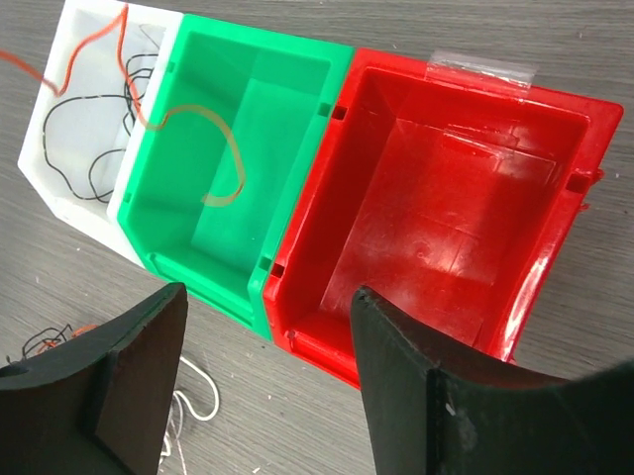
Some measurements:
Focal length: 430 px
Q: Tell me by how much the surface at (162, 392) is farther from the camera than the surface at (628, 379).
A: 7.4cm
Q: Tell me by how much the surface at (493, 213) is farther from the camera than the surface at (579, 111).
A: 8.0cm
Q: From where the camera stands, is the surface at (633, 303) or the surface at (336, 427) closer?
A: the surface at (633, 303)
